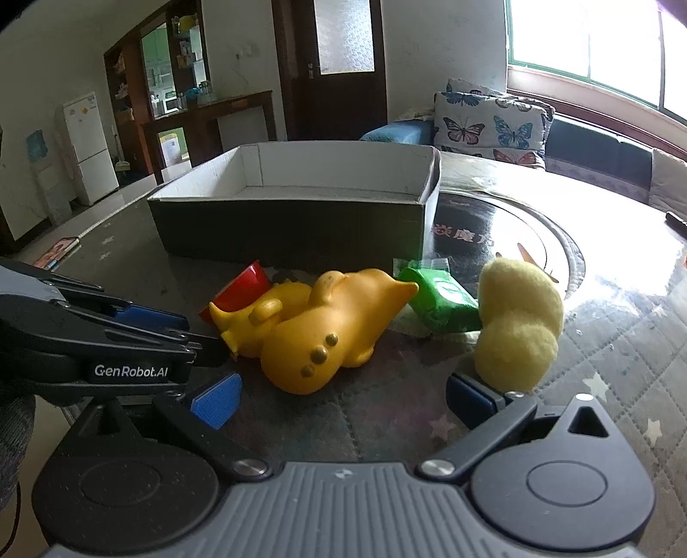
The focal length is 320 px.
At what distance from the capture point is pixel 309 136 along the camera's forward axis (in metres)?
2.390

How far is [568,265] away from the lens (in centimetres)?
27.6

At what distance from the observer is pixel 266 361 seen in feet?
0.496

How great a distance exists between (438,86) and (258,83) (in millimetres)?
1445

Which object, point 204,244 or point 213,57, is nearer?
point 204,244

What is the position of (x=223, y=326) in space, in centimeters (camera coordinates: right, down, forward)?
(-7.4, 1.8, 18.6)

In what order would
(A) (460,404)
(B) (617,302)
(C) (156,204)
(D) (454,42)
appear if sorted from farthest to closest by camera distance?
1. (D) (454,42)
2. (C) (156,204)
3. (B) (617,302)
4. (A) (460,404)

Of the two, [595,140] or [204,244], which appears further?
[595,140]

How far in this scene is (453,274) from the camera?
0.277 m

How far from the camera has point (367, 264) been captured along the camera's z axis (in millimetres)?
254

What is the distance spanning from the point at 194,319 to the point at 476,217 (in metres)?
0.336

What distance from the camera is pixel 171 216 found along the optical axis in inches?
11.35

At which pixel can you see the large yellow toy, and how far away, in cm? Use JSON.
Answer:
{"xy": [326, 339], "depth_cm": 14.8}

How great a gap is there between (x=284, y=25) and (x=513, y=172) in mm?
2276

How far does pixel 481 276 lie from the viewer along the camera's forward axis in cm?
16.6

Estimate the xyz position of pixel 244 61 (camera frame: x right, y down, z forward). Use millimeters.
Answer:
(-816, -1942, 2004)

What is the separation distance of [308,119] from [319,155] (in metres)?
2.312

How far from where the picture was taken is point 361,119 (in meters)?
2.100
